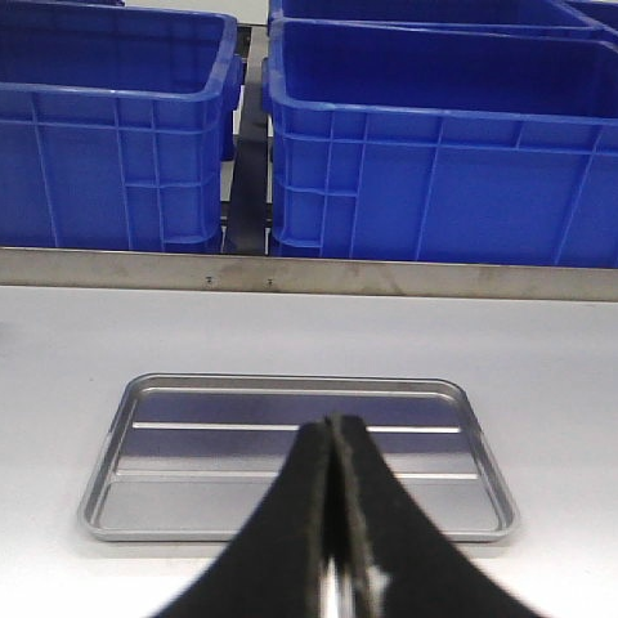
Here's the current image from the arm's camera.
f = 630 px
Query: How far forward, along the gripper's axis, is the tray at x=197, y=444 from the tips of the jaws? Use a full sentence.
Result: In the pointing direction, the distance still to close between the jaws and the tray at x=197, y=444 is 24.0 centimeters.
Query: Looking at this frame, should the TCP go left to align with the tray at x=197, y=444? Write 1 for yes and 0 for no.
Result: 1
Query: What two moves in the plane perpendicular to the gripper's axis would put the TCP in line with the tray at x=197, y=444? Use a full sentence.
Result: The alignment correction needed for the tray at x=197, y=444 in the gripper's frame is 8.2 centimeters to the left and 15.7 centimeters down.
